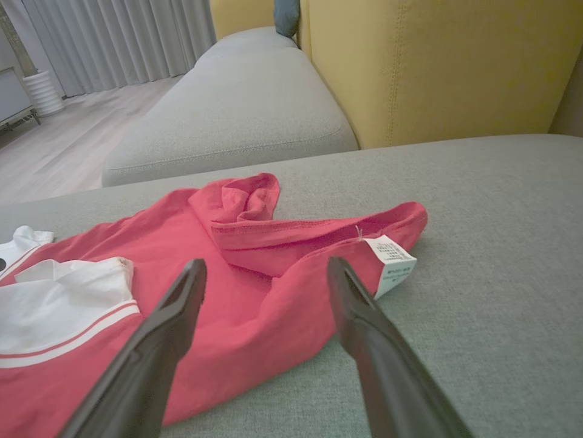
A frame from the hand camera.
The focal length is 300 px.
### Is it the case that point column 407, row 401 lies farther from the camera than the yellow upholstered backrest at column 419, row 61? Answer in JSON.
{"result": false}

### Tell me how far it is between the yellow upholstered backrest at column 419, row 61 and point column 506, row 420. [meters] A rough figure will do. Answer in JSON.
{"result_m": 0.47}

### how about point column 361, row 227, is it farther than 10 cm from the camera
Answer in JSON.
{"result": true}

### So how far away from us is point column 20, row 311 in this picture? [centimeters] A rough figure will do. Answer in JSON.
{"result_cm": 21}

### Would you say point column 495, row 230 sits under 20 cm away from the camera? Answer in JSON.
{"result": false}

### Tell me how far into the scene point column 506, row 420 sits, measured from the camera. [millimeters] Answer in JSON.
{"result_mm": 154}

